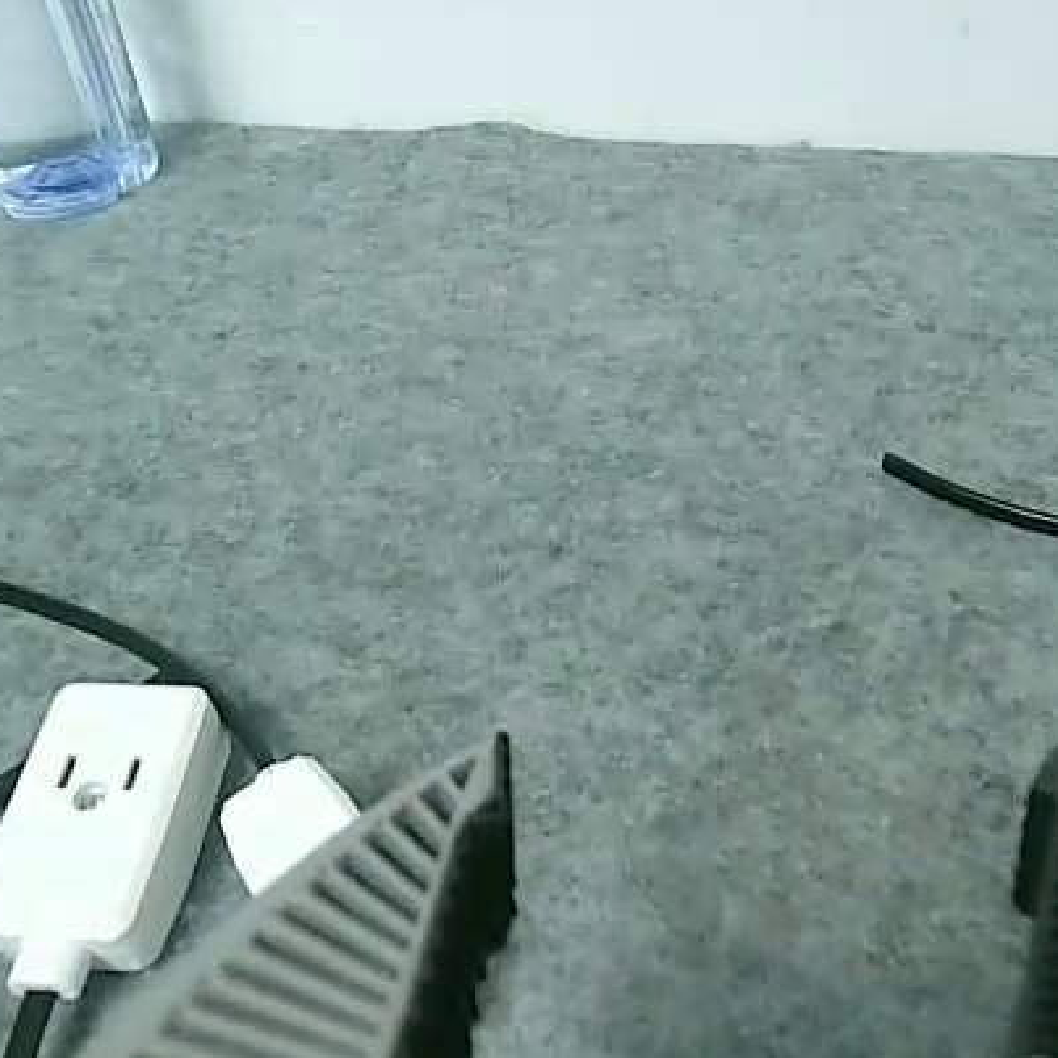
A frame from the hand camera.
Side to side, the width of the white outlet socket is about 3.4 cm.
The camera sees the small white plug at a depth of 19.9 cm.
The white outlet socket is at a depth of 21.0 cm.
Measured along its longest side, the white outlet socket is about 5.7 cm.
